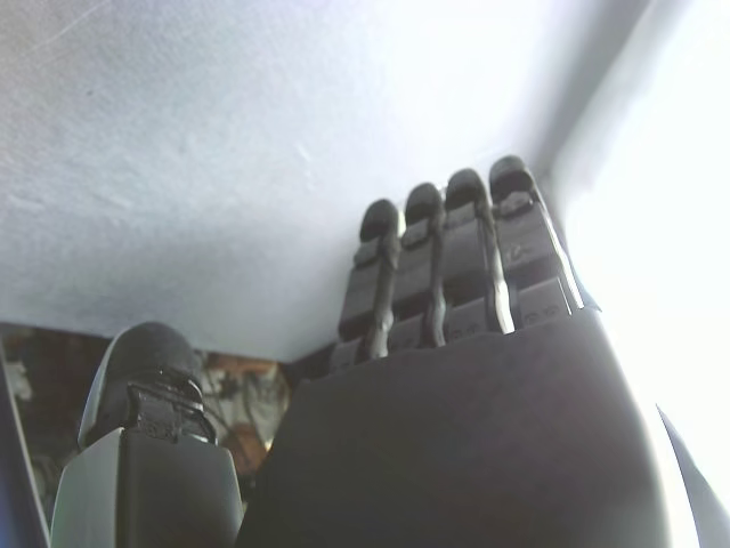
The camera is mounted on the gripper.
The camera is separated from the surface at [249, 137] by 25 centimetres.
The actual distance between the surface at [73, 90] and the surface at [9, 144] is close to 4 centimetres.
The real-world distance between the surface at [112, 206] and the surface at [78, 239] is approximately 4 centimetres.
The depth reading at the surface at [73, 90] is 17 centimetres.
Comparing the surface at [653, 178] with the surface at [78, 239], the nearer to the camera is the surface at [78, 239].
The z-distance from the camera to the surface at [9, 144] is 18 centimetres.
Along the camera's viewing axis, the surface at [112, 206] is 24 centimetres out.
